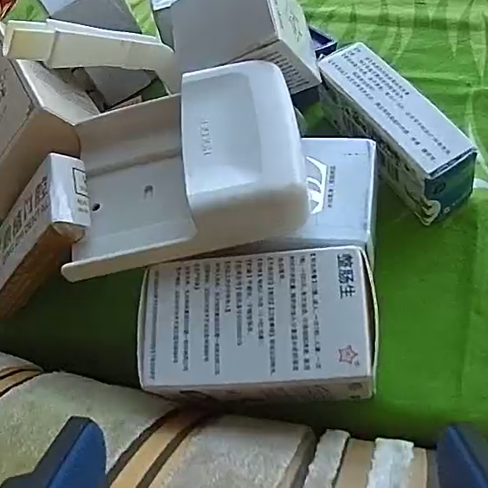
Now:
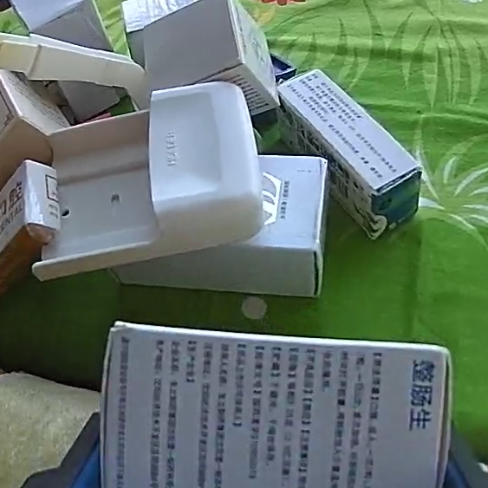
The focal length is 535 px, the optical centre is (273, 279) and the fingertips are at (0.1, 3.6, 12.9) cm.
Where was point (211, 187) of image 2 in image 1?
[251, 177]
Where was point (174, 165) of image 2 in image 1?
[210, 153]
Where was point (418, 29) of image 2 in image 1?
out of view
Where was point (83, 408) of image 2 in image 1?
[127, 410]
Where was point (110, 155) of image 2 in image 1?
[142, 143]
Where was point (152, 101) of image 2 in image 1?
[184, 85]
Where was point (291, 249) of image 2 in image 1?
[340, 240]
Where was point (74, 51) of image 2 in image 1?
[95, 35]
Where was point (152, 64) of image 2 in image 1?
[182, 44]
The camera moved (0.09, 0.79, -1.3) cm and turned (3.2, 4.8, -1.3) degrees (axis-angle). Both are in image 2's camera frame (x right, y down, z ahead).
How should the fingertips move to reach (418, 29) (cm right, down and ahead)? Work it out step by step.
Match in image 1: out of view, so can't triangulate
Depth ≈ 28.5 cm
Right of the camera ≈ 8.6 cm
Down from the camera ≈ -14.9 cm
From the fingertips = (right, down, depth) - fingertips = (8.6, -14.9, 28.5) - (0.1, 3.6, 12.9) = (8.5, -18.5, 15.6) cm
Between the fingers? no
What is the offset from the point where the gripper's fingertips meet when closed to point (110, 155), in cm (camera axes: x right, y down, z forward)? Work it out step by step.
Match in image 1: (142, 143)
Lens distortion: too large to triangulate
Depth ≈ 19.9 cm
Right of the camera ≈ -6.4 cm
Down from the camera ≈ -4.9 cm
From the fingertips = (right, down, depth) - fingertips = (-6.4, -4.9, 19.9) - (0.1, 3.6, 12.9) = (-6.5, -8.5, 7.0) cm
Between the fingers? no
